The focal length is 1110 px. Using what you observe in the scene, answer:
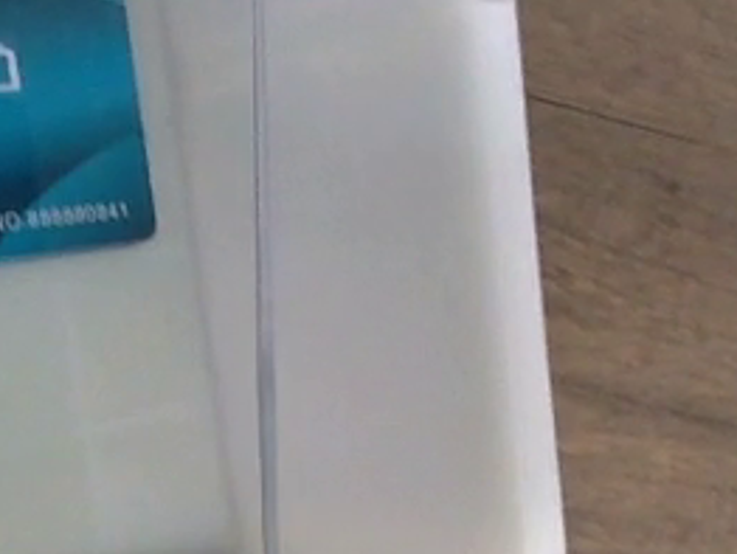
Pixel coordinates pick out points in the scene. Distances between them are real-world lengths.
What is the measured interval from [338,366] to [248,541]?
53mm

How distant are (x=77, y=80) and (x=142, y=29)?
0.020 m

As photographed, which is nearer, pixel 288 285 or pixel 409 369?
pixel 409 369

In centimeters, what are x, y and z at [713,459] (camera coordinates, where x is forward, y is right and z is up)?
(33.5, 10.3, -5.5)

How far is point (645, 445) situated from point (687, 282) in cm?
4.9

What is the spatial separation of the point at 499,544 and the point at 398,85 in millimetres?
71

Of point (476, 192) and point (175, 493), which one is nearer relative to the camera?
point (476, 192)

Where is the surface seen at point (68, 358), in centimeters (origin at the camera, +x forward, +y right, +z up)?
(19.9, -5.5, -1.5)

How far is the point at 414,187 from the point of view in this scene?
0.565 feet

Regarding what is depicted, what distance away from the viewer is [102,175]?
0.657 ft

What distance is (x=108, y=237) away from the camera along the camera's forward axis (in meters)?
0.201

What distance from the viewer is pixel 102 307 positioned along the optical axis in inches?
8.02

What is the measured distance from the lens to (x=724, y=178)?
340 millimetres

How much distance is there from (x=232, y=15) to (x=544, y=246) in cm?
11.8

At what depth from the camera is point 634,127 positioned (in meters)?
0.313

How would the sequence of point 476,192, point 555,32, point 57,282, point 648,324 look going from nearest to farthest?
1. point 476,192
2. point 57,282
3. point 555,32
4. point 648,324

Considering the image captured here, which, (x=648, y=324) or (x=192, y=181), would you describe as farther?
(x=648, y=324)

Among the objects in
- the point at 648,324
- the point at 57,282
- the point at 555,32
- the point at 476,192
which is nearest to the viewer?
the point at 476,192

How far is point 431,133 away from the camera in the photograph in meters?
0.168

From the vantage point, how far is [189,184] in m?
0.216

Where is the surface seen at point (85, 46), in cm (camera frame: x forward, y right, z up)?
(19.9, -5.1, 4.1)

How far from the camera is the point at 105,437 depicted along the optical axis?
20.3 centimetres

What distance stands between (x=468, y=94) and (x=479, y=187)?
0.013m
